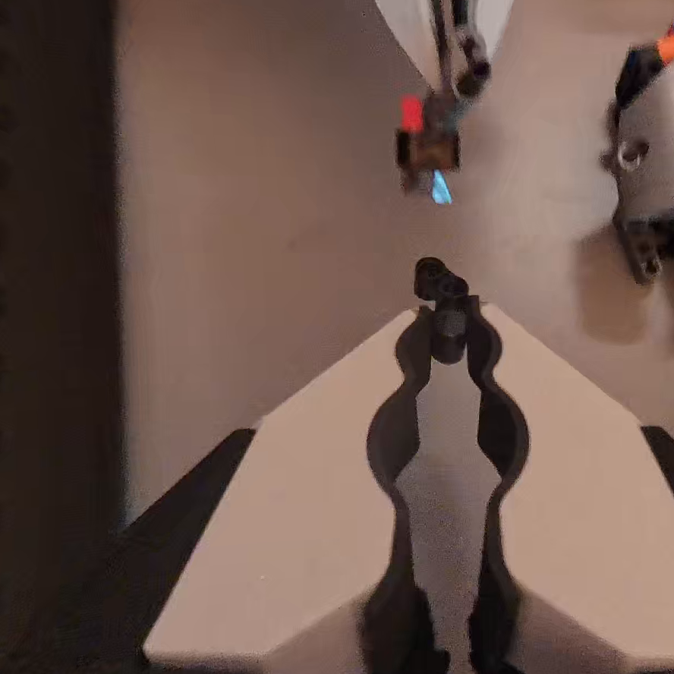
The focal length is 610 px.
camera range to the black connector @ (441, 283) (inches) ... 5.6
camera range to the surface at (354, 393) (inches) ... 4.0
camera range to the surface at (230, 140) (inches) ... 9.5
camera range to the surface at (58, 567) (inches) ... 7.4
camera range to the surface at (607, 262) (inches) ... 7.9
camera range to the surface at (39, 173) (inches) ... 8.9
